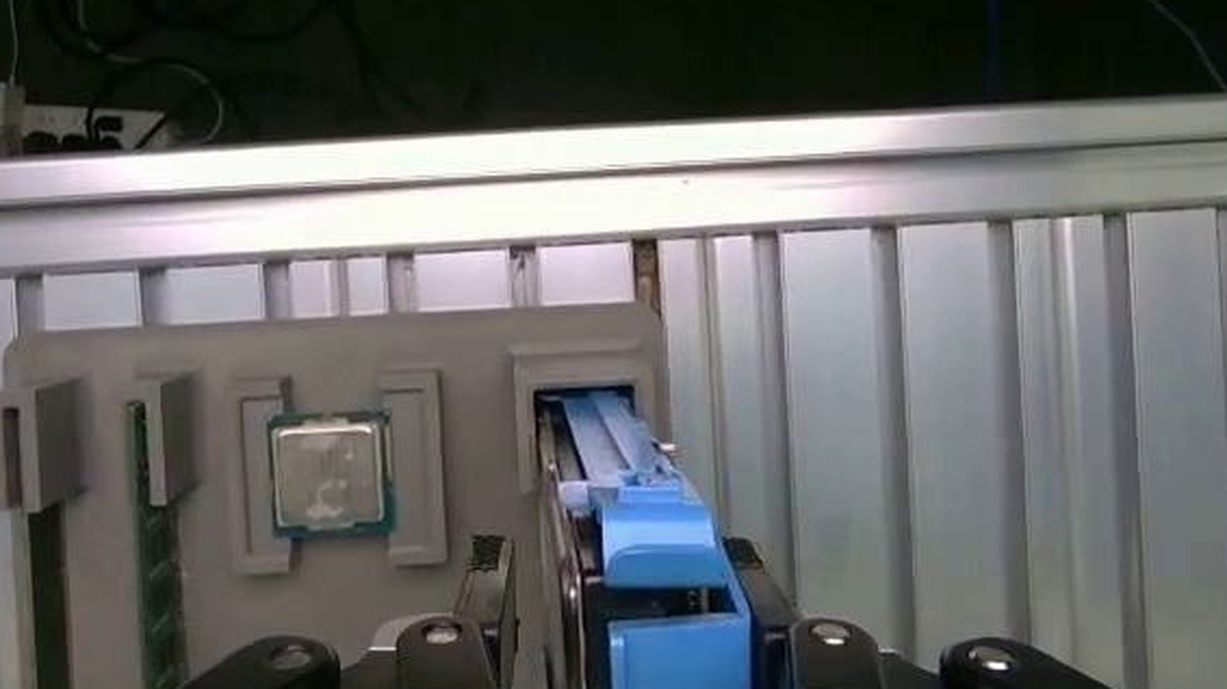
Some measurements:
Input: Need depth of the processor chip @ (x=328, y=475) from the camera. Give it in m. Reply in plain English.
Output: The processor chip @ (x=328, y=475) sits 0.256 meters from the camera.
Input: What's the z-distance of the memory stick @ (x=152, y=575) from the camera, in m? Reply in plain English.
Output: The distance from the camera to the memory stick @ (x=152, y=575) is 0.247 meters.
Input: How far from the memory stick @ (x=152, y=575) is the disk @ (x=638, y=544), in m? Reply in plain English.
Output: The Euclidean distance from the disk @ (x=638, y=544) to the memory stick @ (x=152, y=575) measures 0.188 meters.
Input: I need the width of the processor chip @ (x=328, y=475). Give it in m. Reply in plain English.
Output: Measured across, the processor chip @ (x=328, y=475) comes to 0.036 meters.
Input: From the camera's point of view, which is nearer: the grey holder tray @ (x=456, y=358) or the disk @ (x=638, y=544)? Reply in plain English.
Output: Comparing how far the grey holder tray @ (x=456, y=358) and the disk @ (x=638, y=544) are from the camera, the nearer is the disk.
